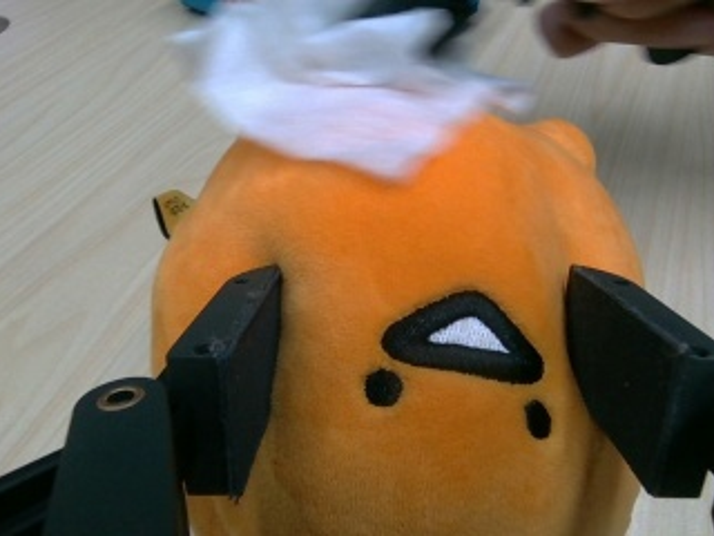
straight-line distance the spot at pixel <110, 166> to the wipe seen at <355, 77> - 7.5 inches
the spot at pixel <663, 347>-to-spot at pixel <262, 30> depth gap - 2.1 inches
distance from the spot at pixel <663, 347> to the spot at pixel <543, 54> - 11.4 inches
